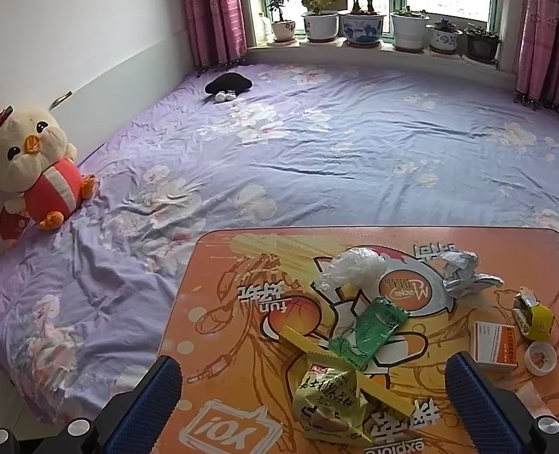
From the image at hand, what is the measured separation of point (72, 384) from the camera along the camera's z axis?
55.5cm

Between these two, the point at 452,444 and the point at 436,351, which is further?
the point at 436,351

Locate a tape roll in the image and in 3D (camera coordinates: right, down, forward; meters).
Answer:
[540,358], at (0.283, 0.136, 0.251)

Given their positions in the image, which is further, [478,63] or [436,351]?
[478,63]

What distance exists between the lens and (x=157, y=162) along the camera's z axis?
1.16m

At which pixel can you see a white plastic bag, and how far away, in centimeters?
(351, 266), 34.2 centimeters

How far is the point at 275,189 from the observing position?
949 millimetres

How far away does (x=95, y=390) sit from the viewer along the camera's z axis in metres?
0.54

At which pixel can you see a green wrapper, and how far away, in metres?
(369, 335), 0.311 metres

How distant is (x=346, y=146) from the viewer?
1.09 m

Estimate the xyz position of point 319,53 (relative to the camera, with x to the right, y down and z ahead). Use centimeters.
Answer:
(19.9, -98.4, 165.6)

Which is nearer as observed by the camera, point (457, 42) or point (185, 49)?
point (457, 42)

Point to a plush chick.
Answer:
(33, 165)

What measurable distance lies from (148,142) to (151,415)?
1.41 m

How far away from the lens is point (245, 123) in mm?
1312

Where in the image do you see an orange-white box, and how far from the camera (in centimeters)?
(495, 343), 26.5 centimeters

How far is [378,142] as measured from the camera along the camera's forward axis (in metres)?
1.09

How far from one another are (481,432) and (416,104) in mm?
1468

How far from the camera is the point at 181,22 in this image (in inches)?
62.96

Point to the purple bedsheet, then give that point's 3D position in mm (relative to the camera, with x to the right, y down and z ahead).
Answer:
(369, 154), at (293, -245, 1040)

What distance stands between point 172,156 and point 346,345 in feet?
3.52

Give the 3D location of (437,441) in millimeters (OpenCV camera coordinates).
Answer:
(139, 192, 222)

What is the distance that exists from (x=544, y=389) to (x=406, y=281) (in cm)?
21.0
